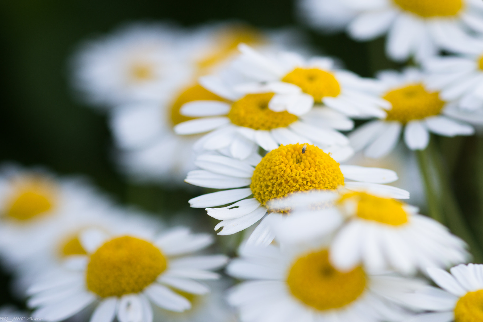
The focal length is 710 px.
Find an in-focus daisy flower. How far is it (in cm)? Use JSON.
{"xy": [274, 184], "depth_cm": 6.7}
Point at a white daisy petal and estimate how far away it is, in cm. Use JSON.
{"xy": [219, 198], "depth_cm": 6.9}
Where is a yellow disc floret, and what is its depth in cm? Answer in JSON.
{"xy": [294, 172], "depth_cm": 6.7}
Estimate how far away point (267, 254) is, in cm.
6.4
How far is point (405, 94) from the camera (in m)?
0.081
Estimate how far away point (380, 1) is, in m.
0.097
